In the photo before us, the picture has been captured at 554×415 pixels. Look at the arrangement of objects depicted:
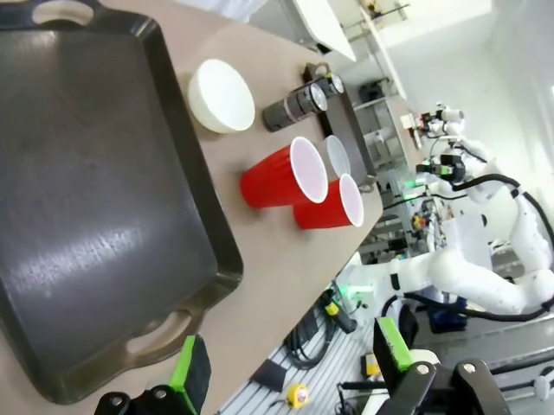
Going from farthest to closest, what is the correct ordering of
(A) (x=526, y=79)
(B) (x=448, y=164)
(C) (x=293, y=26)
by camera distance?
(A) (x=526, y=79), (C) (x=293, y=26), (B) (x=448, y=164)

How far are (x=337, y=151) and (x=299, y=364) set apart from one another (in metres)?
0.524

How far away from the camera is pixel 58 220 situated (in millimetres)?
234

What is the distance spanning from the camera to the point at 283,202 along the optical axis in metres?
0.447

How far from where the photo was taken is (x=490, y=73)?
3.341 meters

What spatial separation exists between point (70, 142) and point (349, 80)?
405.5cm

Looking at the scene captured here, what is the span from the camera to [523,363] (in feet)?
1.558

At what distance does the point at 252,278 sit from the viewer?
444mm

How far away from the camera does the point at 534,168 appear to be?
327.4 centimetres

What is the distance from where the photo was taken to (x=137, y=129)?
331 mm

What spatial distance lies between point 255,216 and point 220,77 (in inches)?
8.48

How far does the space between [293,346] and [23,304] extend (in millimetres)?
606

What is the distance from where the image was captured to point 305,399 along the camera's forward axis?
0.678 meters

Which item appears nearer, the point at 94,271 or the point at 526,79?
the point at 94,271

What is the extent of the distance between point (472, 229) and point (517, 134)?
2.136m

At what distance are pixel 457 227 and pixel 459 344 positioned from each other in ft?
5.479

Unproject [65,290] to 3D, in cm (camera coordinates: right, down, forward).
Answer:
(-18.5, 6.8, 22.6)

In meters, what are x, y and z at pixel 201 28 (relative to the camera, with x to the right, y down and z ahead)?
(-0.131, -0.319, 0.471)

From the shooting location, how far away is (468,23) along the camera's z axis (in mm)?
2854

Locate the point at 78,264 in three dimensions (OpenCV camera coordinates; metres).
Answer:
(-0.180, 0.048, 0.242)

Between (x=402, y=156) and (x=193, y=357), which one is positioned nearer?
(x=193, y=357)

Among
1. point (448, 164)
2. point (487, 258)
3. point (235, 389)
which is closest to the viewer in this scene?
point (235, 389)

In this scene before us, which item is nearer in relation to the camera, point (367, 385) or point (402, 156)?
point (367, 385)
